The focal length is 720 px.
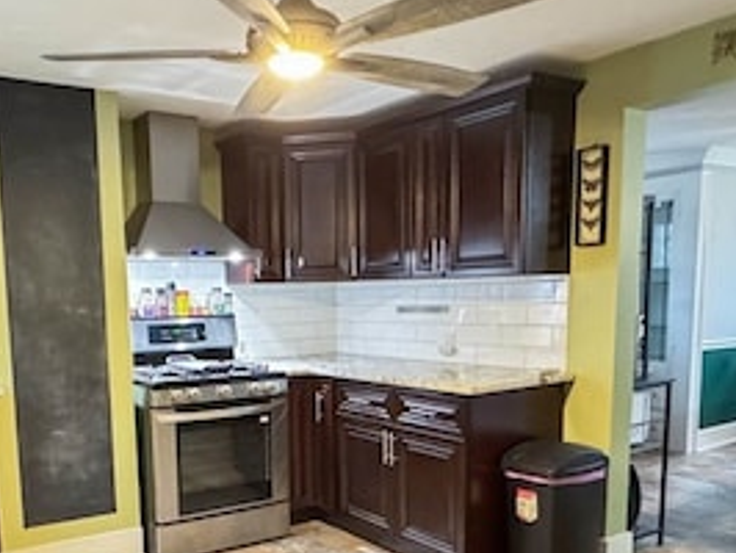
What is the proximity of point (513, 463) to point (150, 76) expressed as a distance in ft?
7.67

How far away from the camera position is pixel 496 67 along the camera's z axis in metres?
3.52

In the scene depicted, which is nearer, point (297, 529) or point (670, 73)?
point (670, 73)

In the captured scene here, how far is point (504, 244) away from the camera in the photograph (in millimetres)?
3487

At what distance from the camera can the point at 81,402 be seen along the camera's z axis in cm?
327

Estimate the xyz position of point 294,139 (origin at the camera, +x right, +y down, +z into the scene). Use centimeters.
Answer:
(-45, -73, 421)

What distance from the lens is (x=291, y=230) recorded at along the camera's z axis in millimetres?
4199

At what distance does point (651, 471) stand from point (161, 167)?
149 inches

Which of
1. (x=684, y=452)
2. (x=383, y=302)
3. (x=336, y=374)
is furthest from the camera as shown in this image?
(x=684, y=452)

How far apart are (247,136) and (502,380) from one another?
1.99 m

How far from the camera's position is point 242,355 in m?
4.42

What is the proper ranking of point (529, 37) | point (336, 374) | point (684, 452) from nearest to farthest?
point (529, 37) < point (336, 374) < point (684, 452)

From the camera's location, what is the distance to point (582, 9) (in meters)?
2.89

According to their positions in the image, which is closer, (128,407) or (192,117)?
(128,407)

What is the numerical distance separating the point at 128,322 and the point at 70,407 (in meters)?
0.51

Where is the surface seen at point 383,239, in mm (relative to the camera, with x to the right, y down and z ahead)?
(49, -168, 4058)

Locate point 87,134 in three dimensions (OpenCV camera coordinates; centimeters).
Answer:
(-133, -65, 336)

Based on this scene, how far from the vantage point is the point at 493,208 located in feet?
11.6

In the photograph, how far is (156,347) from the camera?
13.0 ft

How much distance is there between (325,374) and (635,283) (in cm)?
152

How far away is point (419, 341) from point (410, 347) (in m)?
0.07

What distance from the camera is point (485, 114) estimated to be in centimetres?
355

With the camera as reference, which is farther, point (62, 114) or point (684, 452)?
point (684, 452)
